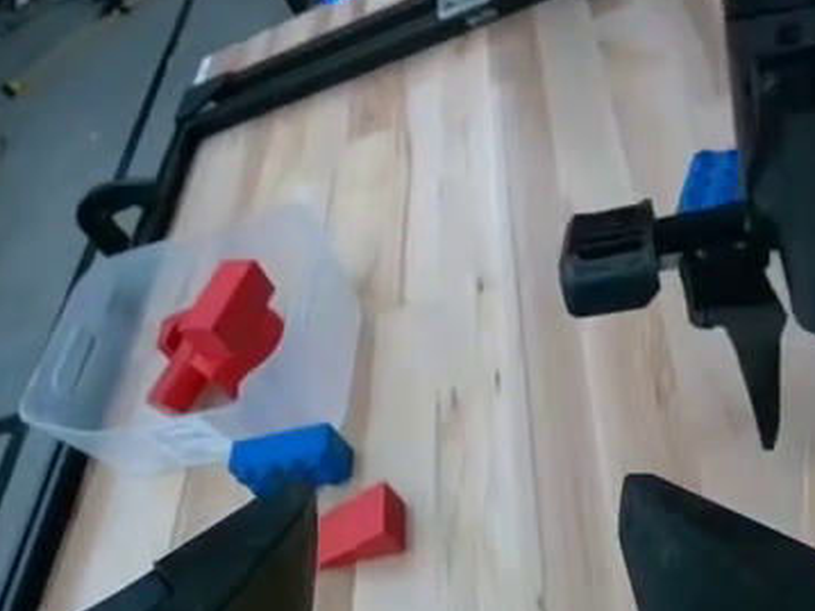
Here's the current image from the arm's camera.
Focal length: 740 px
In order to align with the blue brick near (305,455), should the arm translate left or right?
left
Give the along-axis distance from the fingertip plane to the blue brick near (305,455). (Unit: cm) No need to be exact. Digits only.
27
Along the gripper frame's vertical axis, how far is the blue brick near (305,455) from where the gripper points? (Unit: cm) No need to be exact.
down by 12
